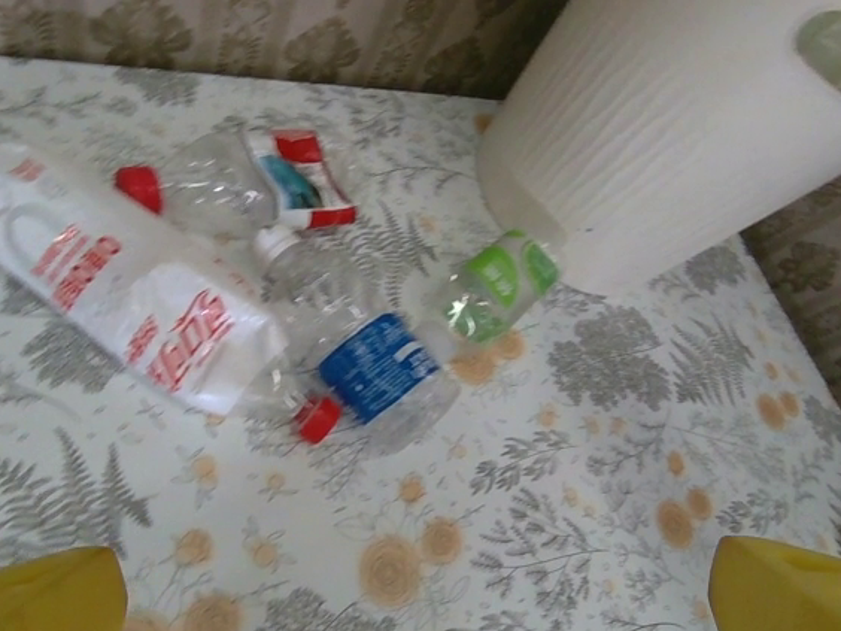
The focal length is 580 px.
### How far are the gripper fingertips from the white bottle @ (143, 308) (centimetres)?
~26.7 cm

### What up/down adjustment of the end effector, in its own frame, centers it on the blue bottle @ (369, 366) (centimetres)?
8.1 cm down

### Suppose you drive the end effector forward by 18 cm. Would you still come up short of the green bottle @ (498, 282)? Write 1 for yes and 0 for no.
1

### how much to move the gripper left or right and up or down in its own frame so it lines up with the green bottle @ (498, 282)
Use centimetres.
6.6 cm right, then 6.1 cm down

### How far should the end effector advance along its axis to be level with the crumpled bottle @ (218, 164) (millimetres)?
~327 mm

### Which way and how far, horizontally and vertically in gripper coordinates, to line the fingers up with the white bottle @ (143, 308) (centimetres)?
14.2 cm left, then 4.0 cm down

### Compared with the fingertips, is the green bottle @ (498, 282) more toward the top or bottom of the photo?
top

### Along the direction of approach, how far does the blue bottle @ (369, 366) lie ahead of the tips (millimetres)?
~235 mm

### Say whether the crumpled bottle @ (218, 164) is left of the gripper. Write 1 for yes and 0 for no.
1

